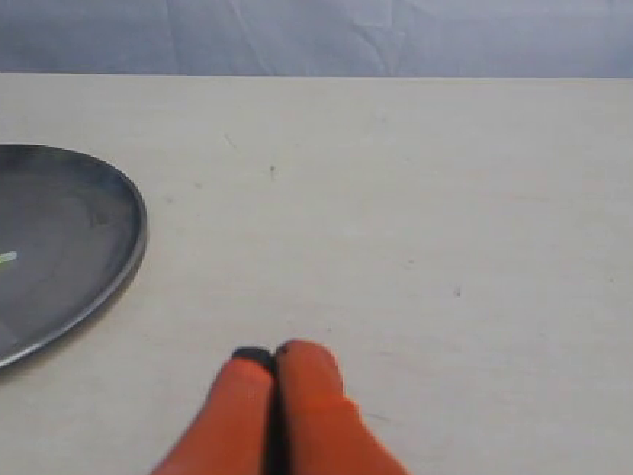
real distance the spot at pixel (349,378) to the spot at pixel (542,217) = 19 cm.
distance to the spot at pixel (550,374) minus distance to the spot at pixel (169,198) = -14 cm.
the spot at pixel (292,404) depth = 10 cm.
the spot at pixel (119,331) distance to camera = 39 cm.
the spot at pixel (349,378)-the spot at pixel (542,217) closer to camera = The spot at pixel (349,378).
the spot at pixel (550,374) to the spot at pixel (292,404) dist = 30 cm.
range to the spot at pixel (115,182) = 50 cm.
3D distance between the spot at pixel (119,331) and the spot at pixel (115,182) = 14 cm.
